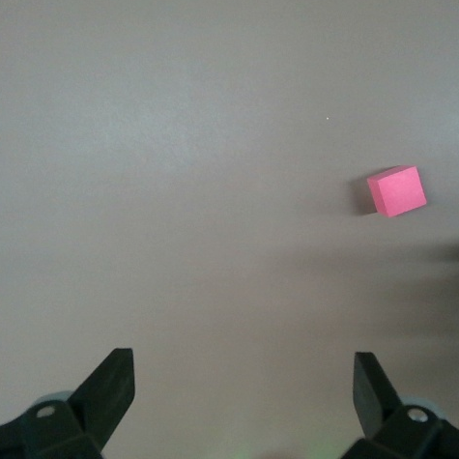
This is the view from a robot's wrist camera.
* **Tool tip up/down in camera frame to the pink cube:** up
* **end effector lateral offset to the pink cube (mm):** right 198
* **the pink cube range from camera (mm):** 546
